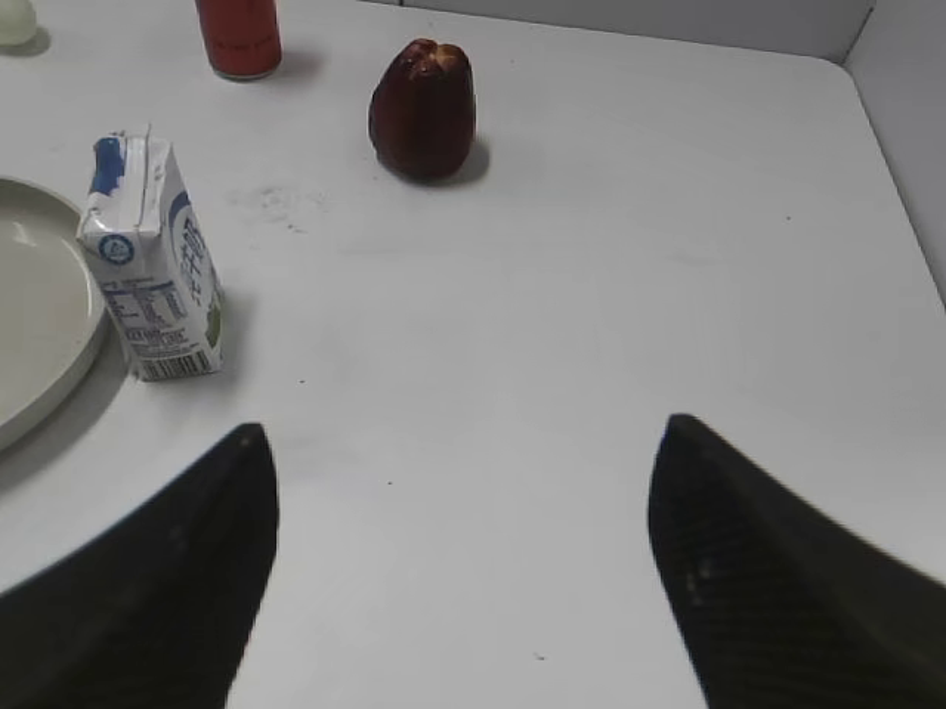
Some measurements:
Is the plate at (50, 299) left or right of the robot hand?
left

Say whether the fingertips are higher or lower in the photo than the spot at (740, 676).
In the photo, the fingertips appear higher than the spot at (740, 676).

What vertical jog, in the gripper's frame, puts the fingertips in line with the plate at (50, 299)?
Move the gripper 2.9 inches down.

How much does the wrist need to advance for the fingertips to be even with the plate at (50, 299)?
10.4 inches more.

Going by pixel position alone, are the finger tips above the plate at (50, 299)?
No.

